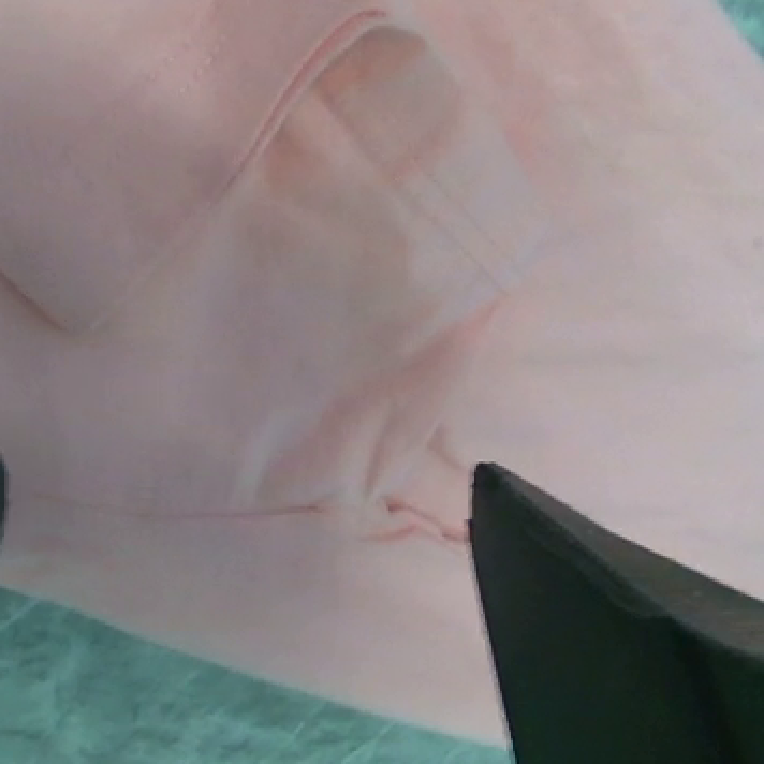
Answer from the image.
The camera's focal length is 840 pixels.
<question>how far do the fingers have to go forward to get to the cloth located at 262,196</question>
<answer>8.4cm</answer>
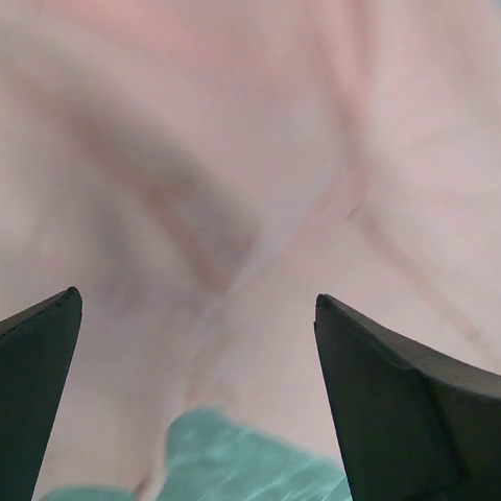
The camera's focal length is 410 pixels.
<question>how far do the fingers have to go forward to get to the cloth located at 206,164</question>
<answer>9.8cm</answer>
